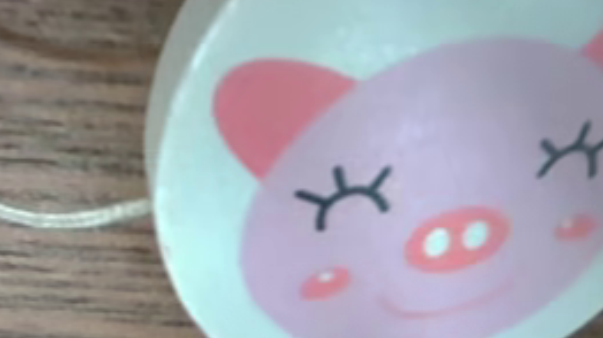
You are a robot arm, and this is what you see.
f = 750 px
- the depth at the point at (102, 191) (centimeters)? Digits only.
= 7.8
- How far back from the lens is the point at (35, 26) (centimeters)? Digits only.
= 7.1
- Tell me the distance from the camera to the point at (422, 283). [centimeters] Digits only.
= 6.6
